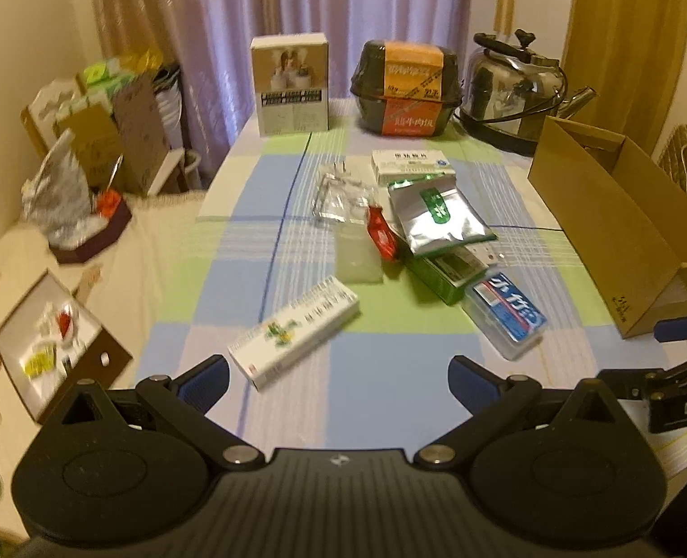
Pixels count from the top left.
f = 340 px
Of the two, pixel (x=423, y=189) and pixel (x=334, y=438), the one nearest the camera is pixel (x=334, y=438).
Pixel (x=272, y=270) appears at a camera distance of 375 mm.
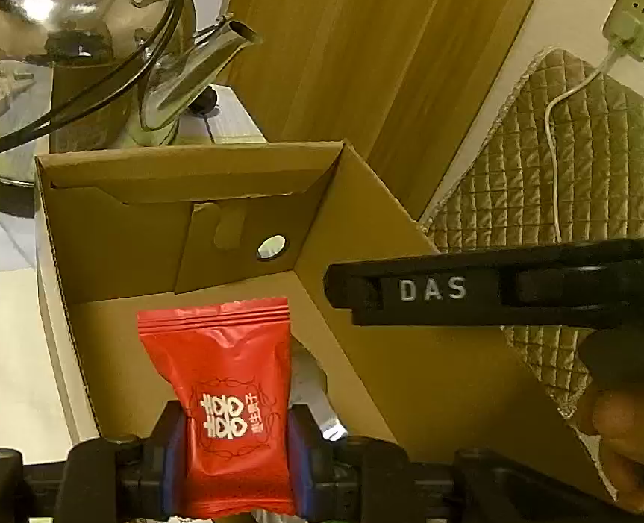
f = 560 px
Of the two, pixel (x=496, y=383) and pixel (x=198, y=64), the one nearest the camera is pixel (x=496, y=383).
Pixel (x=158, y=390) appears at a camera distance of 343 mm.
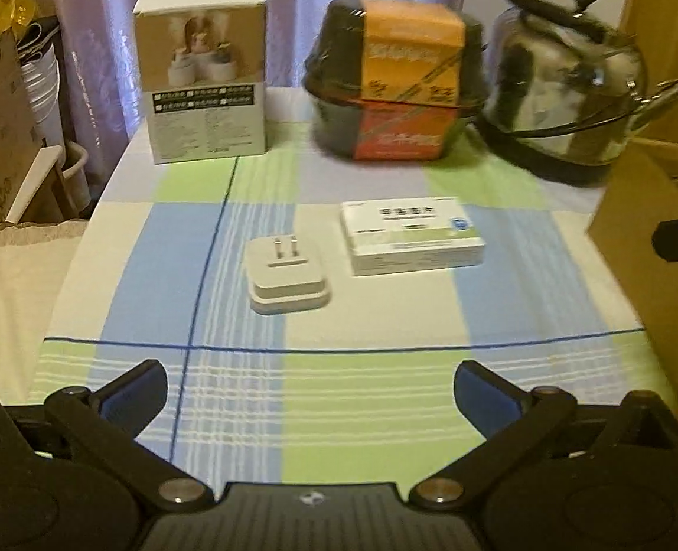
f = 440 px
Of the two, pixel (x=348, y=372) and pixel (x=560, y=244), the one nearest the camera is pixel (x=348, y=372).
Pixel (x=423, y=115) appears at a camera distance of 435 mm.
